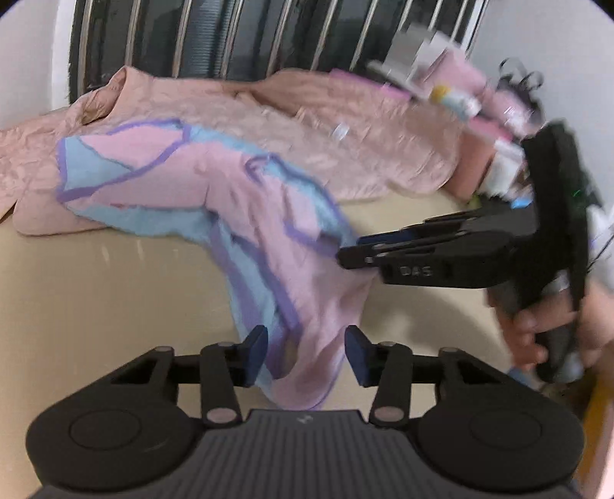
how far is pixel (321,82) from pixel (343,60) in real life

284 mm.

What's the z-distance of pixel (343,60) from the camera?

738 mm.

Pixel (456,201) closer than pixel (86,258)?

No.

